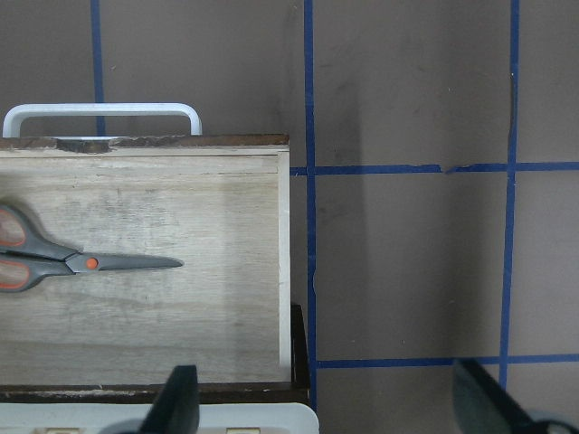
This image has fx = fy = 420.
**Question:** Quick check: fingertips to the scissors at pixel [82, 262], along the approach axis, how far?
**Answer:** Approx. 22.4cm

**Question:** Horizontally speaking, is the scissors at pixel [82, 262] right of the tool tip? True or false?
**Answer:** False

